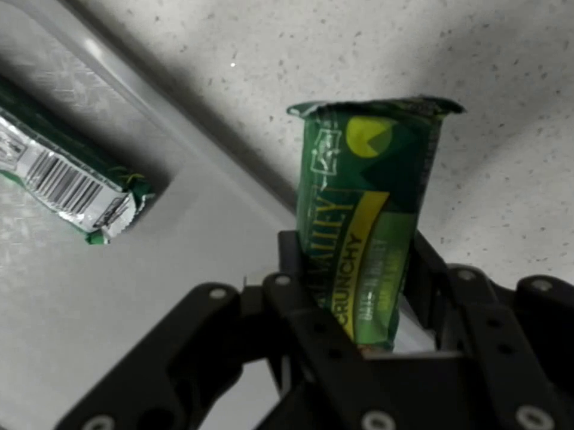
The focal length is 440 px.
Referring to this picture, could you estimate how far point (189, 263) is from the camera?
261mm

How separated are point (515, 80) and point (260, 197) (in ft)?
0.456

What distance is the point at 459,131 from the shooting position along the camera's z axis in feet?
0.758

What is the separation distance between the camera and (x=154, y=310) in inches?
10.87

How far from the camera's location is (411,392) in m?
0.086

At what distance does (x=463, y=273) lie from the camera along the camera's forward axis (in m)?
0.127

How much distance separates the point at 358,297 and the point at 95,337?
20.9 cm

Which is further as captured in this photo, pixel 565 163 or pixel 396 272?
pixel 565 163

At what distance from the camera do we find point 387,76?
21.8cm

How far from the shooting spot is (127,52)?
0.692 ft

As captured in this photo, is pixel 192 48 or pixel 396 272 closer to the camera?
pixel 396 272

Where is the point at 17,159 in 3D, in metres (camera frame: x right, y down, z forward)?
(-0.129, -0.027, 0.203)

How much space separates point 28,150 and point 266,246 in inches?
5.22

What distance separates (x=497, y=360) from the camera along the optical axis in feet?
0.278

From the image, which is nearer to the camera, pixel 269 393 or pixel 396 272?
pixel 396 272

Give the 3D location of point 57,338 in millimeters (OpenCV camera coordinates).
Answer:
(-153, 82, 286)

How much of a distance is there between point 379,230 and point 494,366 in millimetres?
63
